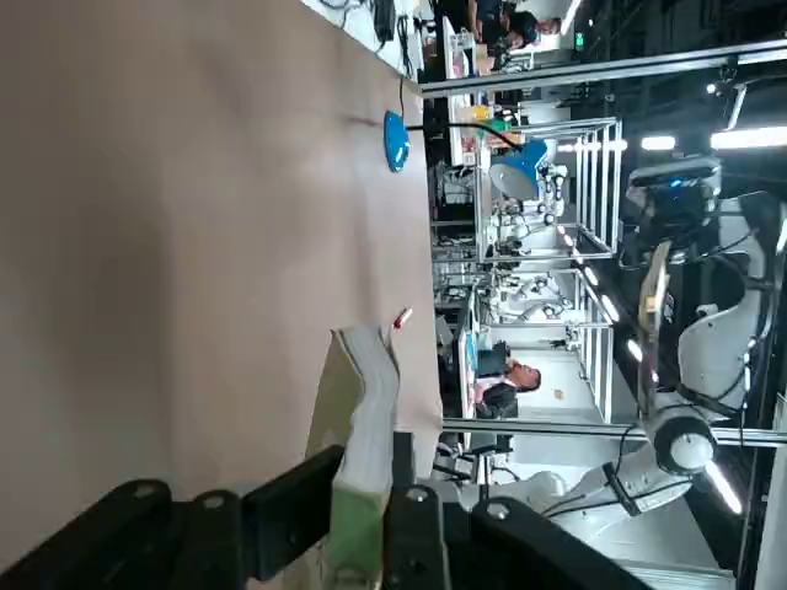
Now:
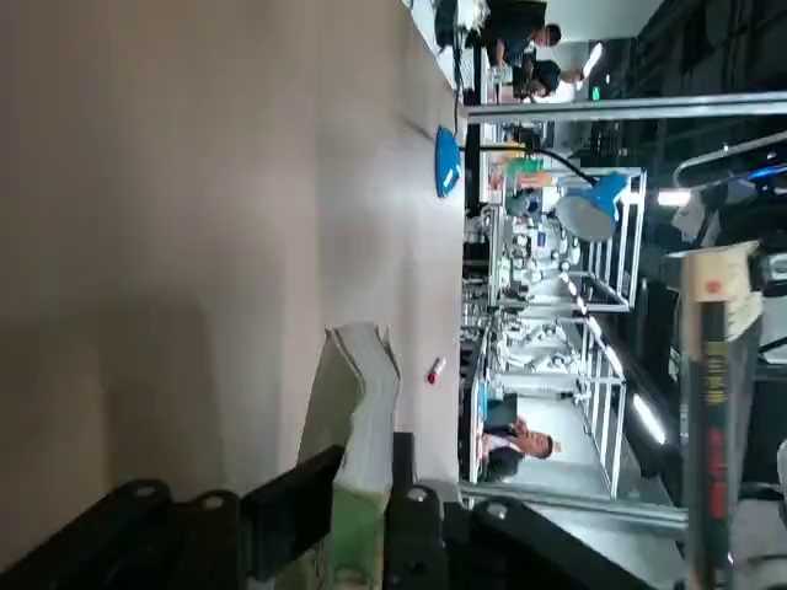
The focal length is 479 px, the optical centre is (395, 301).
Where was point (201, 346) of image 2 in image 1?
[195, 292]
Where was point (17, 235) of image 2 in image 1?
[105, 240]
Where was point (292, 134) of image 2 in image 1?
[242, 156]
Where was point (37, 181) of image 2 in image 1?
[109, 214]
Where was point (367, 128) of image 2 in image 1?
[306, 135]
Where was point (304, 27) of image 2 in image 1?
[244, 82]
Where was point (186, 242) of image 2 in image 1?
[181, 235]
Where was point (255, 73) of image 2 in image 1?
[212, 125]
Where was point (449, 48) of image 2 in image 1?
[391, 40]
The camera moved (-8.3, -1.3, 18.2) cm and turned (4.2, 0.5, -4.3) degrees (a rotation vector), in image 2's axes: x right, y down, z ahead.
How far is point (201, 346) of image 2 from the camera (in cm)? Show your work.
Match in image 1: (195, 292)
Lens distortion: small
Without the rotation = (195, 292) rotated by (-4.2, -0.5, 4.3) degrees = (190, 312)
Shift in y = 312 - 346 = -34 px
Pixels from centre = 312 - 301 = 11 px
Depth = (focal length * move down - pixels from centre * move ahead) / shift = (479 * (-1.3) - 11 * 18.2) / (-34) = (-622.7 - 200.2) / (-34) = -822.9 / (-34) = 24.2 cm
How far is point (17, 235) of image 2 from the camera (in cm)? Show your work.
Match in image 1: (105, 240)
Lens distortion: small
Without the rotation = (105, 240) rotated by (-4.2, -0.5, 4.3) degrees = (106, 254)
Shift in x = 106 - 17 = 89 px
Pixels from centre = 106 - 395 = -289 px
Depth = (focal length * move right - pixels from centre * move ahead) / shift = (479 * (-8.3) - (-289) * 18.2) / 89 = (-3975.7 - (-5259.8)) / 89 = 1284.1 / 89 = 14.4 cm
